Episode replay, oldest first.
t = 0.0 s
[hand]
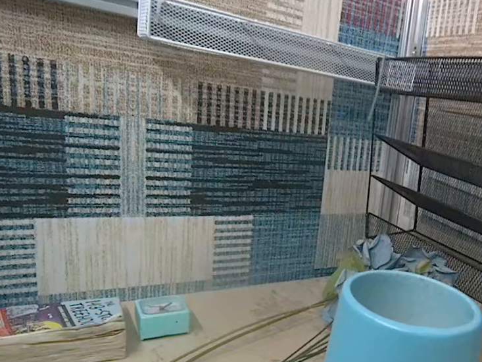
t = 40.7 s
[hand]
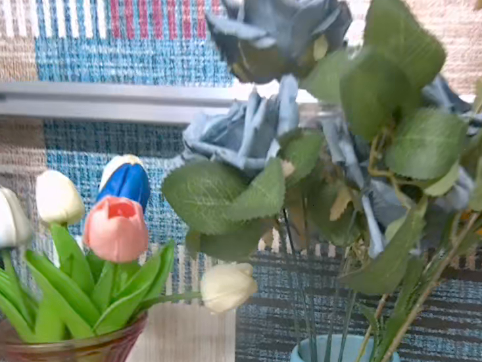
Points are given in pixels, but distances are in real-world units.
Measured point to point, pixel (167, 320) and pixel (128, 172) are 205 mm apart.
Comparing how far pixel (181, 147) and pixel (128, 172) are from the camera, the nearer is pixel (128, 172).
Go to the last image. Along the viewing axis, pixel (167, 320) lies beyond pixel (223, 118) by 242 mm.
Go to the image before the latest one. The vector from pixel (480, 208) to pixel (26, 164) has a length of 681 mm.
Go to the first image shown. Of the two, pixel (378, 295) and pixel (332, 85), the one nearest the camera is pixel (378, 295).
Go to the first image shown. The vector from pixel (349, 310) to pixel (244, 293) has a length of 561 mm.
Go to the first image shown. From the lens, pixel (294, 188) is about 851 mm away.
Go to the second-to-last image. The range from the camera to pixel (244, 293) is 741 mm.
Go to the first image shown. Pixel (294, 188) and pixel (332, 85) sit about 194 mm from each other.
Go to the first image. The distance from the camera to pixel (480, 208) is 674 mm.
